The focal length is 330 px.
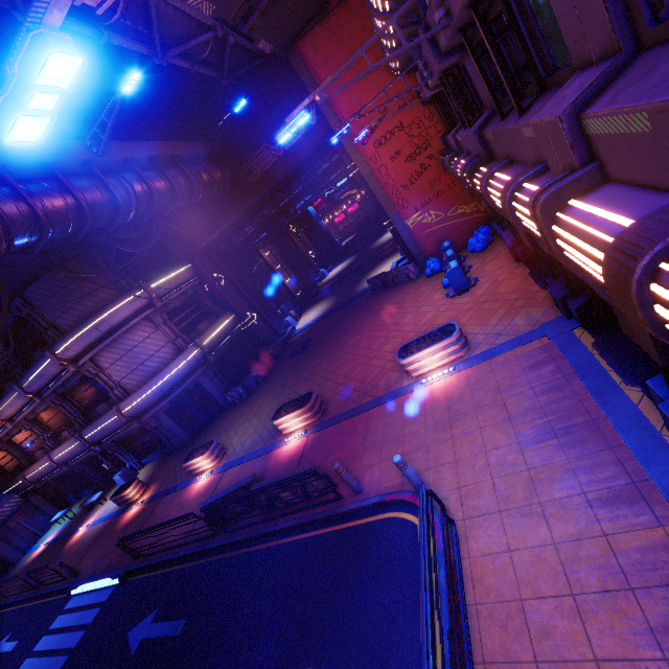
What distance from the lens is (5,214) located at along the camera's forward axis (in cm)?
899

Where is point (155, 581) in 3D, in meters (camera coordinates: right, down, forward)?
(-6.32, 8.72, 11.80)

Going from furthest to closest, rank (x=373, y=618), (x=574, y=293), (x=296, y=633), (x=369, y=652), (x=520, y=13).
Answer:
1. (x=574, y=293)
2. (x=296, y=633)
3. (x=373, y=618)
4. (x=369, y=652)
5. (x=520, y=13)

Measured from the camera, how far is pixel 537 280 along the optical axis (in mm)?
11328

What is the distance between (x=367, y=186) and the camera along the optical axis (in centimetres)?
1952

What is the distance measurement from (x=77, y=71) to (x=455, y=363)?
10452 mm

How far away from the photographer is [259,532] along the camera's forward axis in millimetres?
10023

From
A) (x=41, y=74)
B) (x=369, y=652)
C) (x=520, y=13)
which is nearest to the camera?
(x=41, y=74)

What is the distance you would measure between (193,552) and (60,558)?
1493 centimetres

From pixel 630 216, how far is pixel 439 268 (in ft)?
51.4

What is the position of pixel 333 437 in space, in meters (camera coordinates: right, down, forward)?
(-0.02, 3.57, 11.59)

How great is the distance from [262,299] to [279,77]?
53.3 feet

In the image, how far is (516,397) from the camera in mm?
8008

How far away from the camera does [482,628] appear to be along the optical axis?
5.00m

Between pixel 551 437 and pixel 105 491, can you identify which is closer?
pixel 551 437

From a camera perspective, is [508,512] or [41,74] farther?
[508,512]

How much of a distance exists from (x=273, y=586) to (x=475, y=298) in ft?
37.7

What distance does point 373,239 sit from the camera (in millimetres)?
39531

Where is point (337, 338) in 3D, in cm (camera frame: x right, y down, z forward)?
(15, 22, 1977)

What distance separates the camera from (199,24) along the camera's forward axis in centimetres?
1312

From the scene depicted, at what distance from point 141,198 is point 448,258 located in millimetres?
13351

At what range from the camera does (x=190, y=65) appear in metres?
14.1

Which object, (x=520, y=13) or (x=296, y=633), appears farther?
(x=296, y=633)
